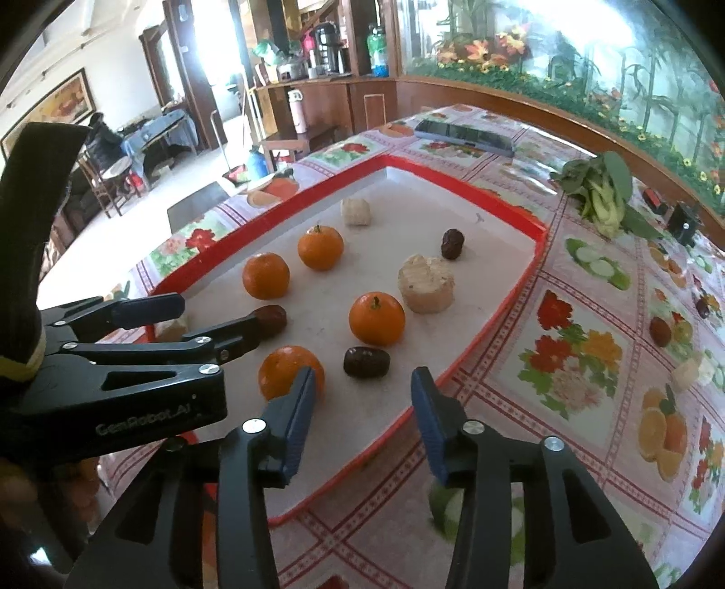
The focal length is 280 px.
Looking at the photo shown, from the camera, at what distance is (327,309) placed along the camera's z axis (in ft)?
0.636

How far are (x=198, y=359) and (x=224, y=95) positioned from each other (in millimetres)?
4674

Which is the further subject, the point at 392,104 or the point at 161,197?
the point at 161,197

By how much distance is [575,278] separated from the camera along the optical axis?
0.631 ft

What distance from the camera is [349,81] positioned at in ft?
3.484

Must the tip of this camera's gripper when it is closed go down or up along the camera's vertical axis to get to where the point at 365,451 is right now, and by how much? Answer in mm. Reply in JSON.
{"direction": "down", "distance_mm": 31}

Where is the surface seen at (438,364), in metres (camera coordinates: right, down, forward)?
(0.048, 0.038, 0.163)

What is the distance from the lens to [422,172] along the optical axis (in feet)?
0.868

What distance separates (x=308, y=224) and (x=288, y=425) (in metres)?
0.215

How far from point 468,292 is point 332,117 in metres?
1.487

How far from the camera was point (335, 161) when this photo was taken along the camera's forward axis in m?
0.334

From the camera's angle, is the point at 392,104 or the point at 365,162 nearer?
the point at 365,162

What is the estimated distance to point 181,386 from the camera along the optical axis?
7.2cm

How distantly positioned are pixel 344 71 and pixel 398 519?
181.5 centimetres

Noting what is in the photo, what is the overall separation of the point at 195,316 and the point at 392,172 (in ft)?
0.824

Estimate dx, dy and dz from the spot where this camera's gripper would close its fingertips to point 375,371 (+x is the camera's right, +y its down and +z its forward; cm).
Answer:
(0.7, 0.2, 2.4)

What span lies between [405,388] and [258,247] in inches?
7.08

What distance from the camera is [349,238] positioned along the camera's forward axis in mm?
239

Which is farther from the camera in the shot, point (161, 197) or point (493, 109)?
point (161, 197)

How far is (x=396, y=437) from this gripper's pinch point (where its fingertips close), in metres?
0.044

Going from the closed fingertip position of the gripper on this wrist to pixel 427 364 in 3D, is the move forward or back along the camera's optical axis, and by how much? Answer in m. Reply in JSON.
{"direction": "forward", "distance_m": 0.034}

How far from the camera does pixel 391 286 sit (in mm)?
202

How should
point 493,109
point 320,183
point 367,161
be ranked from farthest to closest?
point 493,109, point 367,161, point 320,183

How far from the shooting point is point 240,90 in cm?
154.6

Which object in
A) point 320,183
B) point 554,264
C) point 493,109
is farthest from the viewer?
point 493,109

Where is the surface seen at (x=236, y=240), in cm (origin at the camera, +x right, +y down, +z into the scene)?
(-11.0, -5.5, 22.6)

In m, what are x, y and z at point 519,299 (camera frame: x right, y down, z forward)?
(0.120, -0.002, 0.187)
